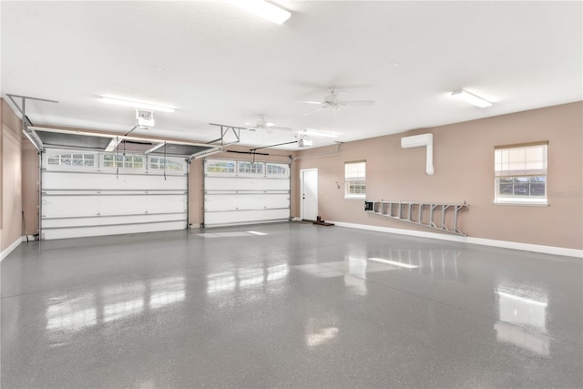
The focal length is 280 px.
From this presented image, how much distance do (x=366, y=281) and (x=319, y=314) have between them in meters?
1.23

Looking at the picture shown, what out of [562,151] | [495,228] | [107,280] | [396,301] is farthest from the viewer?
[495,228]

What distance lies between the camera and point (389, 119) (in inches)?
250

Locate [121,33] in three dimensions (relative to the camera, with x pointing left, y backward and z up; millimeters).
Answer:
(1680, -2803, 1594)

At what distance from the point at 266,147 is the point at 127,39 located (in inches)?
274

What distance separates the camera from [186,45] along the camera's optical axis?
10.00ft

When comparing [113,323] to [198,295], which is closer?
[113,323]

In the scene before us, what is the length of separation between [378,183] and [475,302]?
558 cm

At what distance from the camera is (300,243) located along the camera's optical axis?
6453mm

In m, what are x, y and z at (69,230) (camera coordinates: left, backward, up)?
(5.57, -7.12, -0.89)

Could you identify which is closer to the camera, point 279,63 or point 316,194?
point 279,63

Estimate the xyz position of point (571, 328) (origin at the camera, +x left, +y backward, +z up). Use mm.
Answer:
(-2455, -2484, -1173)

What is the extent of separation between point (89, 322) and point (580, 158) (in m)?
7.52

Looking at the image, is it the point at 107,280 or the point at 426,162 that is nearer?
the point at 107,280

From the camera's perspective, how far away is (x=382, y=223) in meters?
8.34

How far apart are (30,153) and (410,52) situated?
8304 millimetres

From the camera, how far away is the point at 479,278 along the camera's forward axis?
3.90 m

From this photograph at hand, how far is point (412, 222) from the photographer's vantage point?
7516 millimetres

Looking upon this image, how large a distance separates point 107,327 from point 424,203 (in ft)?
22.8

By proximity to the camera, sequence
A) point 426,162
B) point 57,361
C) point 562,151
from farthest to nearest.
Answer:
1. point 426,162
2. point 562,151
3. point 57,361

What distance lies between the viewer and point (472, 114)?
5898 mm

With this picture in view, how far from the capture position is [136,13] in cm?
249

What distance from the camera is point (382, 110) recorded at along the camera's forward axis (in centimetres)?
559
